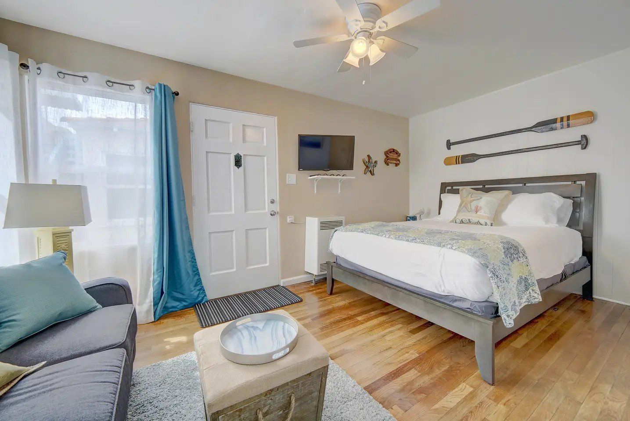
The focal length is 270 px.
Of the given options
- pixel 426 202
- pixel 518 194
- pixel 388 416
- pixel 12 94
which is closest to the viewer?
pixel 388 416

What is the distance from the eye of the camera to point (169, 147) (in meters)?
2.50

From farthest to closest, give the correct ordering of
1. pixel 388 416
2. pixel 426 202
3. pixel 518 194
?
pixel 426 202 → pixel 518 194 → pixel 388 416

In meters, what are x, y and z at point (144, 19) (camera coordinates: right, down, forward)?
(-1.29, -1.45, 2.03)

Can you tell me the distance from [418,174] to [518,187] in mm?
1427

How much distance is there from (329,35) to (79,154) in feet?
7.31

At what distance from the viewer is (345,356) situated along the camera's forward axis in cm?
187

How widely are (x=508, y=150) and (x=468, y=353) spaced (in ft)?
8.84

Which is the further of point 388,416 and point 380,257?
point 380,257

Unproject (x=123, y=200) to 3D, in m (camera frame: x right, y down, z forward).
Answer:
(-1.67, -0.09, 2.34)

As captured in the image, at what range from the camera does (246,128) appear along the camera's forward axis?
10.1 ft

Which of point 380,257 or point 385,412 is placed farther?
point 380,257

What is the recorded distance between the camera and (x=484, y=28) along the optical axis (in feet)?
7.08

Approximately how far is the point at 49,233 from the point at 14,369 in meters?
1.20

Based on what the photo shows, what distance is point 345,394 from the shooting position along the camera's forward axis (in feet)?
4.91

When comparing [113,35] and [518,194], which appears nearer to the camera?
[113,35]

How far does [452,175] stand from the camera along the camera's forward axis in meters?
3.98

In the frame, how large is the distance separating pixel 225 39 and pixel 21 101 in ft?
5.17

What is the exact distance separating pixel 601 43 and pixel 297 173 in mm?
3161

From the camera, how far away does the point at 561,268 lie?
2.29 metres

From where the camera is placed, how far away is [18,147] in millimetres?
1926

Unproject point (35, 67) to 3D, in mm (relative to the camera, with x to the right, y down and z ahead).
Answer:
(-2098, -1074, 2018)

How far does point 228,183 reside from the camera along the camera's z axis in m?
3.00
